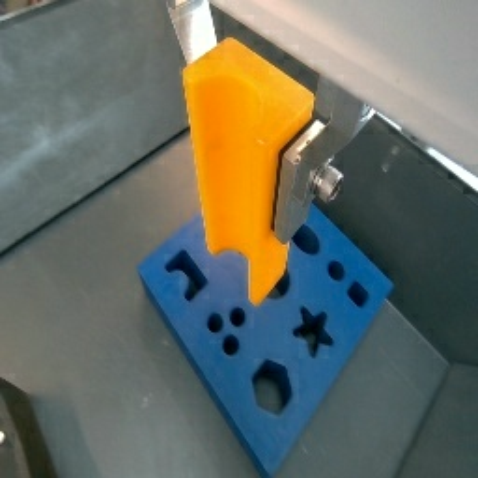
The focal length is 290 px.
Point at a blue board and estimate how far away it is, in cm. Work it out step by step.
Position in the image: (267, 366)
Endpoints: (197, 369), (368, 259)
Span in pixels = sqrt((368 - 197)**2 + (369 - 259)**2) = 203 px
True span ~ 24.1 cm
Distance = focal length * true span / span in pixels = 290 * 24.1 / 203 = 34.4 cm
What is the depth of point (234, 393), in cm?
30.1
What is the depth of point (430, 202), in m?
0.334
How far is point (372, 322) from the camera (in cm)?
39.7
